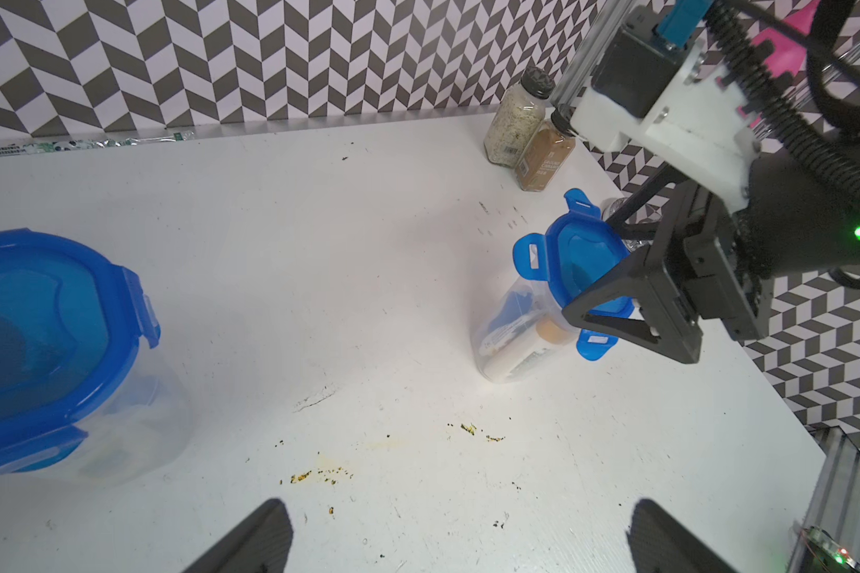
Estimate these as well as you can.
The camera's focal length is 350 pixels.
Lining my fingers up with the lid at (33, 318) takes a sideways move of 6.1 inches to the left.
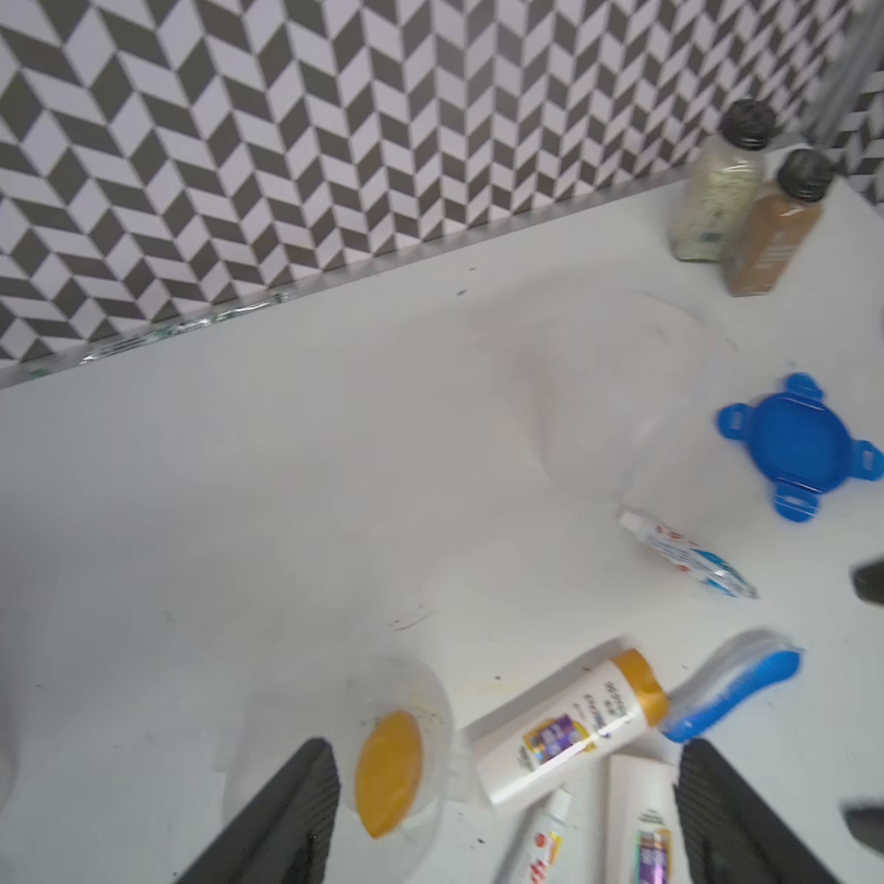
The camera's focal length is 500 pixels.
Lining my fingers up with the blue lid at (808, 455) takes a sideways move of 9.8 inches to the right.
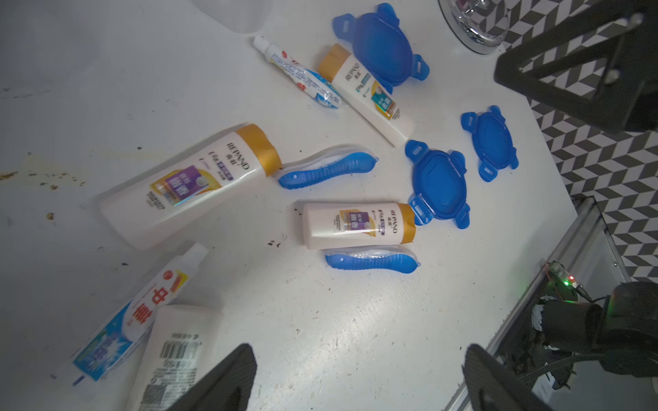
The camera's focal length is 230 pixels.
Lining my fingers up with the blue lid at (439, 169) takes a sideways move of 4.8 inches to the right.
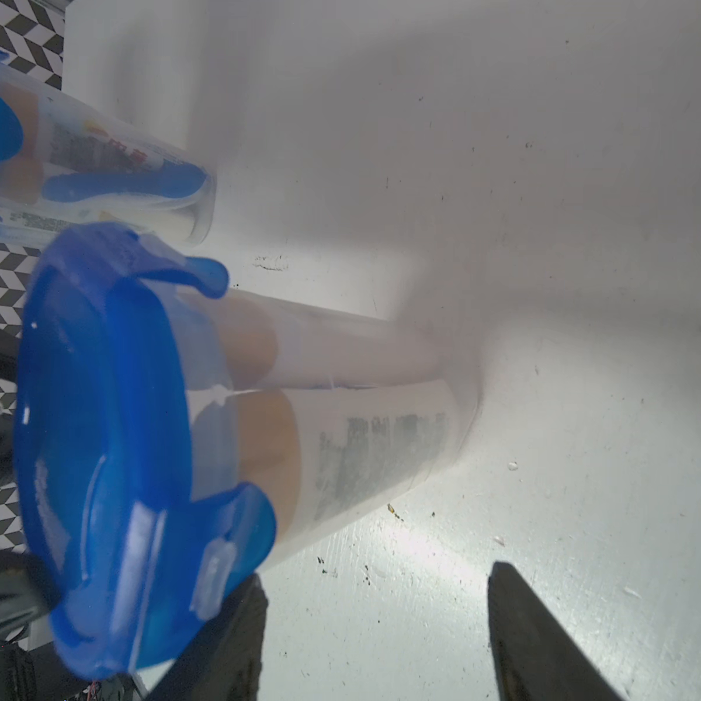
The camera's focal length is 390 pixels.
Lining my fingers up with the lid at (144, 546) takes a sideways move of 1.4 inches to the left.
